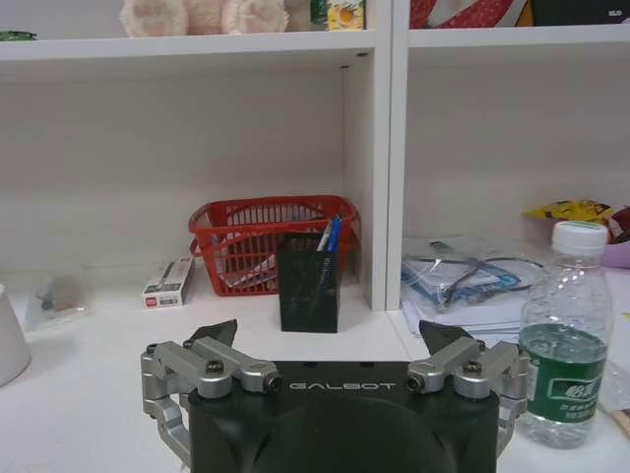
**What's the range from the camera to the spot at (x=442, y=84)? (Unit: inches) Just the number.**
26.2

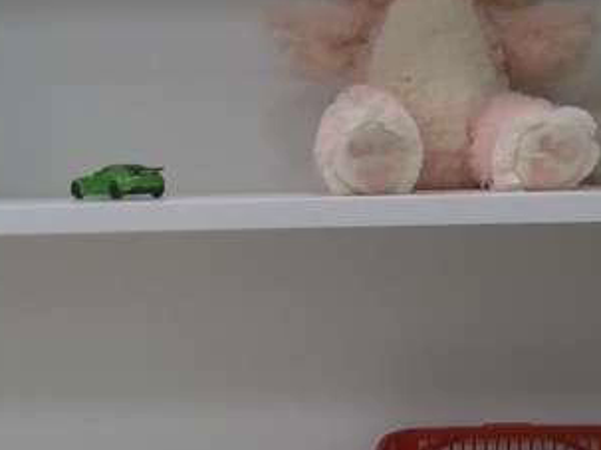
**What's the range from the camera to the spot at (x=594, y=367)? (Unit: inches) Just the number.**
27.8

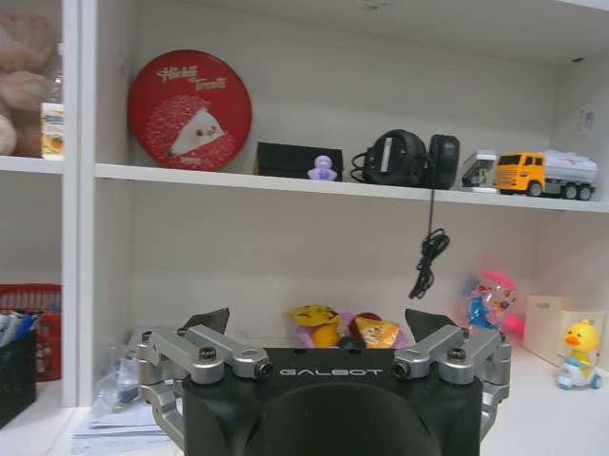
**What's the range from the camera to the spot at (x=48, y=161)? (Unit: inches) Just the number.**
18.8

